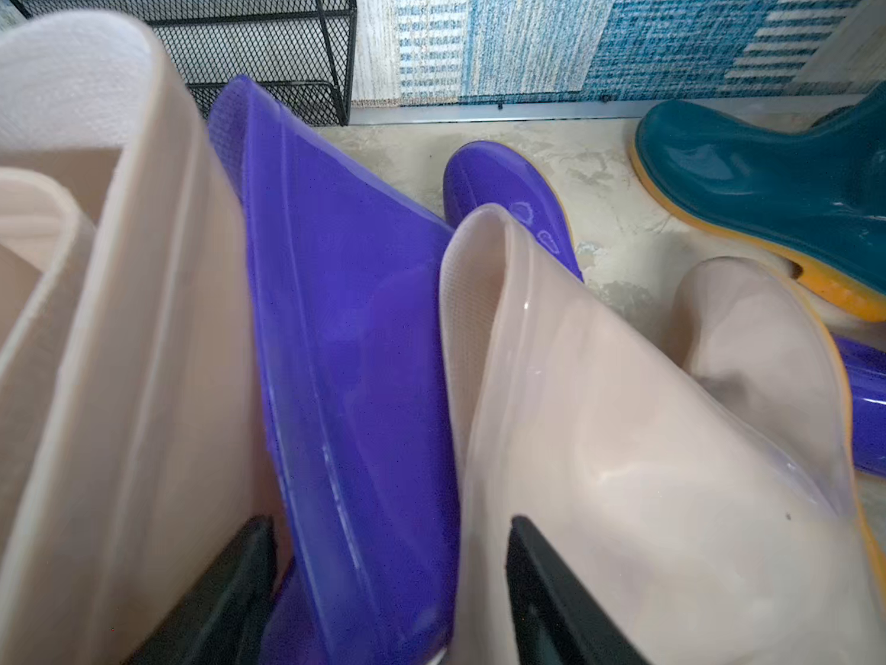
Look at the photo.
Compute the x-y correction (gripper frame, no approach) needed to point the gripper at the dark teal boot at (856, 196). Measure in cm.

right: 31.8 centimeters / up: 3.2 centimeters

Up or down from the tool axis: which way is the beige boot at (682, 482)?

down

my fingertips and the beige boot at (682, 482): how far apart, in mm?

132 millimeters

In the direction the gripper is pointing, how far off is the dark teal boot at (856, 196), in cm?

21.4 centimeters

